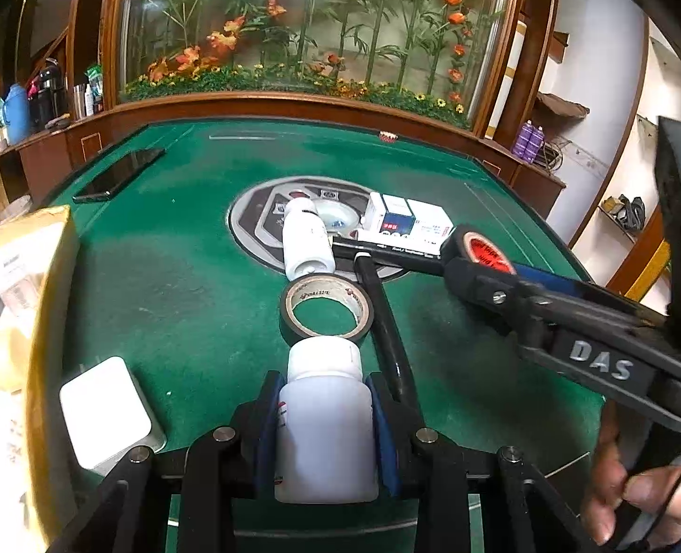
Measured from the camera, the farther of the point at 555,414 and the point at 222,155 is the point at 222,155.
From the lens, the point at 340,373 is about 9.6 centimeters away.
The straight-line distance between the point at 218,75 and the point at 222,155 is 100.0 centimeters.
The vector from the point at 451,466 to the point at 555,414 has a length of 18.5 centimeters.
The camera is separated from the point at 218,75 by 97.3 centimeters.
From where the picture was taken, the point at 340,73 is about 107.4 centimeters away.
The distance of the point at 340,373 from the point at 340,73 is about 136.5 centimeters.
